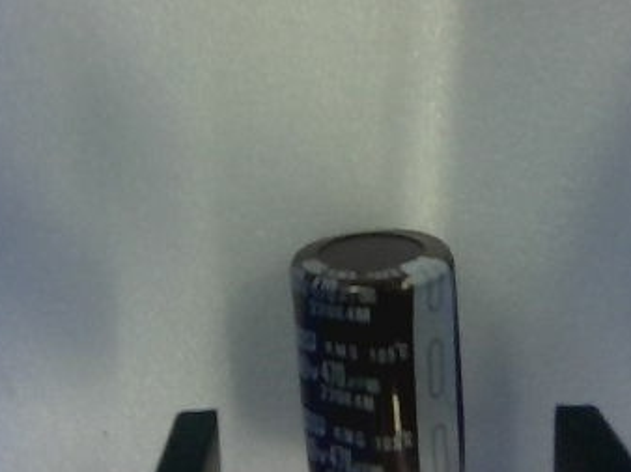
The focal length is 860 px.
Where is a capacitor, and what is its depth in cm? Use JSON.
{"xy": [376, 291], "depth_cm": 15.5}
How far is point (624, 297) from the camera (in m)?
0.195
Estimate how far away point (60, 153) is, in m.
0.179
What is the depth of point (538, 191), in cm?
18.9
